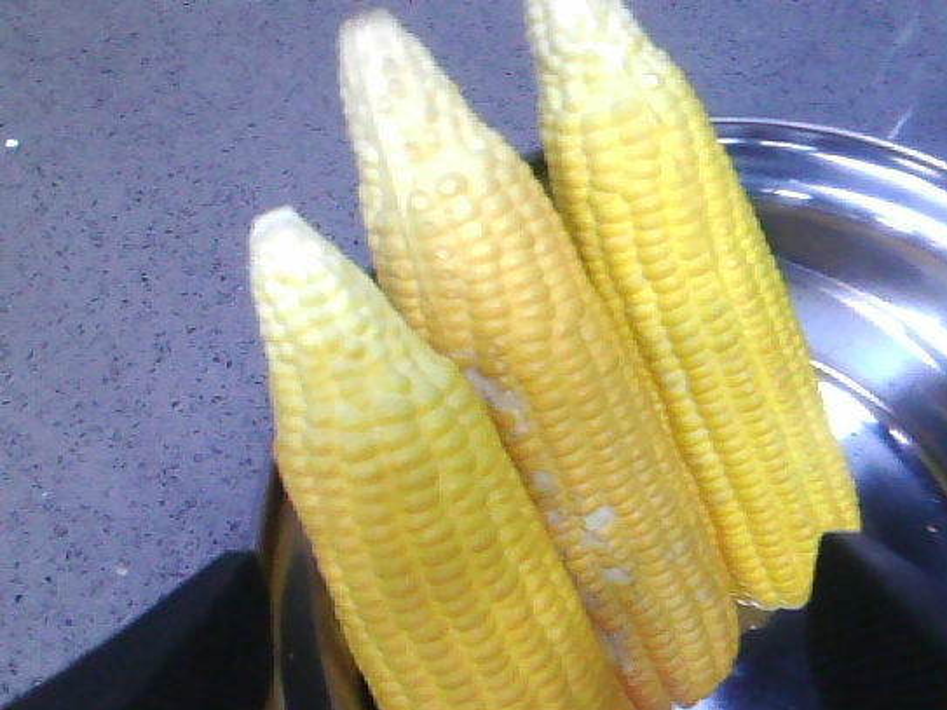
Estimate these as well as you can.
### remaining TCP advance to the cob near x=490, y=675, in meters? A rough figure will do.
0.03

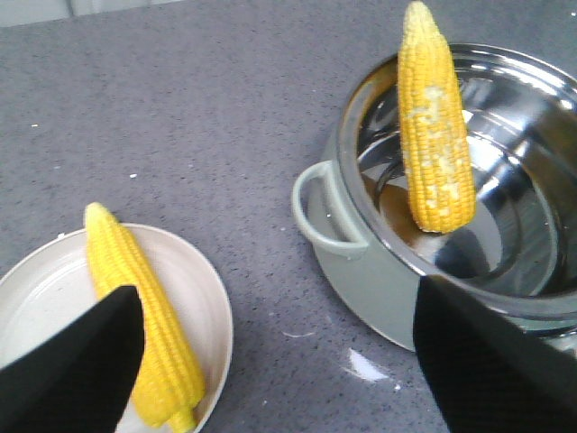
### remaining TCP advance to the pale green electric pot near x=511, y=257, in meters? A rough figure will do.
0.23

